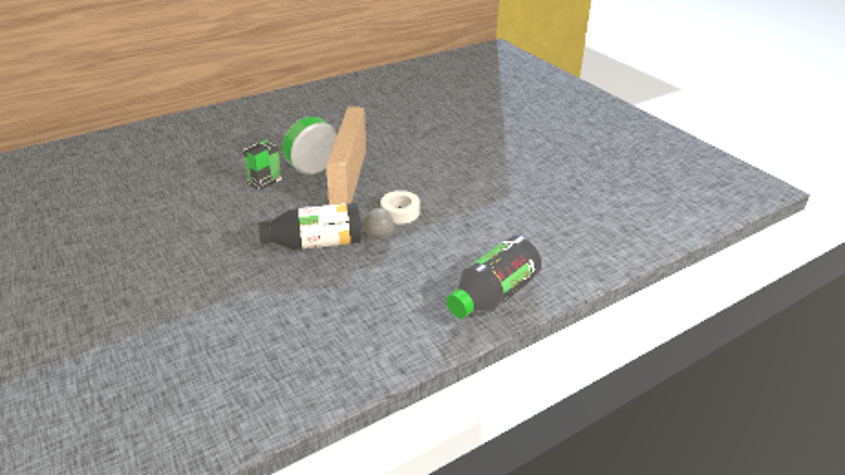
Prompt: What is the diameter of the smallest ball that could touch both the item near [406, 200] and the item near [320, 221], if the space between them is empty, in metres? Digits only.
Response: 0.041

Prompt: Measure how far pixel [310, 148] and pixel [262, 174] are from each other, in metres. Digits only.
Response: 0.079

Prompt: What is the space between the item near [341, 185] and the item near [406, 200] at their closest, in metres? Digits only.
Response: 0.046

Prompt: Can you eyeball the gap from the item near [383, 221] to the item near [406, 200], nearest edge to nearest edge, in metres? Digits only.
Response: 0.014

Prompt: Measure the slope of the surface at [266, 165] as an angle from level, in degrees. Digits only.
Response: 89

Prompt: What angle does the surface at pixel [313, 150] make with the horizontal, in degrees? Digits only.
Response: 90

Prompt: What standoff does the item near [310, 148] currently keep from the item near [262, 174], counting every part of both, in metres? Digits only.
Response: 0.012

